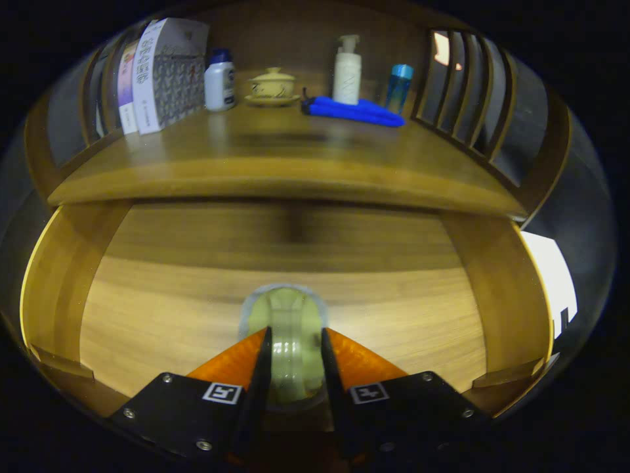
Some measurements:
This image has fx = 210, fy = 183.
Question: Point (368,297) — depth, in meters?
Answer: 0.185 meters

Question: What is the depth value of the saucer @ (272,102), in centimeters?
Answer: 24.9 centimeters

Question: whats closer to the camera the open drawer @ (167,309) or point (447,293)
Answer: the open drawer @ (167,309)

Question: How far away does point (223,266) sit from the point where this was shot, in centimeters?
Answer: 18.5 centimeters

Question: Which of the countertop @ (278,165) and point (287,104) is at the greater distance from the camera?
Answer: point (287,104)

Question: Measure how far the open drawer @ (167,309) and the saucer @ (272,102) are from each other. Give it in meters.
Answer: 0.323 meters

